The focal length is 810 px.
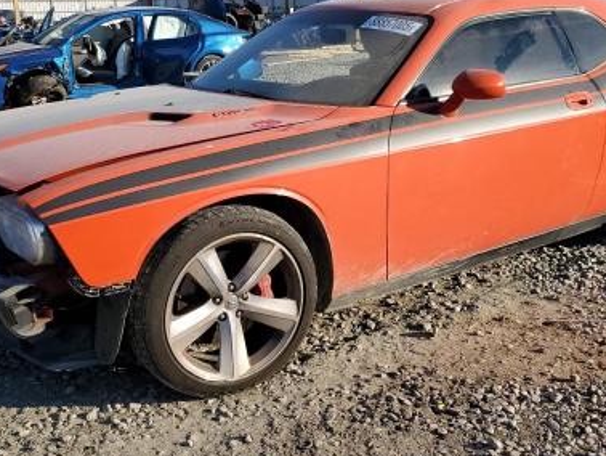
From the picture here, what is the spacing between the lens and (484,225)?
3866 mm

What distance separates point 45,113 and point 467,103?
2.03 meters

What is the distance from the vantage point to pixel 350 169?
3.37 m

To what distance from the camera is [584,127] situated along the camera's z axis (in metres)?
4.12

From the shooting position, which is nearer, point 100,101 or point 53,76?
point 100,101

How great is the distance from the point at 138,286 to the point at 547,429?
1.58 m

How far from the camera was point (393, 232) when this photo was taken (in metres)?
3.55

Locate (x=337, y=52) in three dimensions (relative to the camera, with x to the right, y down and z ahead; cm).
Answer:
(17, -88, 401)

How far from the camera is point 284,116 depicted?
11.5 ft

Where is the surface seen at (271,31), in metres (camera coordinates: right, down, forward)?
(-0.18, -1.14, 4.65)

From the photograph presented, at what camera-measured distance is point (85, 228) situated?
2.84 metres

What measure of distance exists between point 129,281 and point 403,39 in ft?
5.88

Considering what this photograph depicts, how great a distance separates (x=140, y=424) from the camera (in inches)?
121

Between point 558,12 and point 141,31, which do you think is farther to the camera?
point 141,31

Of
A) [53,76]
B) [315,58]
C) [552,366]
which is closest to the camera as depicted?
[552,366]

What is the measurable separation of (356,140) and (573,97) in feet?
4.59

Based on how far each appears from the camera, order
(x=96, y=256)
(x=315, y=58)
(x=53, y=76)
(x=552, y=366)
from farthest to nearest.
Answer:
(x=53, y=76) > (x=315, y=58) > (x=552, y=366) > (x=96, y=256)

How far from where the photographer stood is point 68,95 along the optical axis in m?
10.4

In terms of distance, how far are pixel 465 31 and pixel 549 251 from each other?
1.63 metres

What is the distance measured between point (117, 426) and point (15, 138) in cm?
131

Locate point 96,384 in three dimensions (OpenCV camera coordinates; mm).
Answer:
(-855, 647, 3407)

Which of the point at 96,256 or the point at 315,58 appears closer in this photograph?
the point at 96,256

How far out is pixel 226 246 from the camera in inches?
127
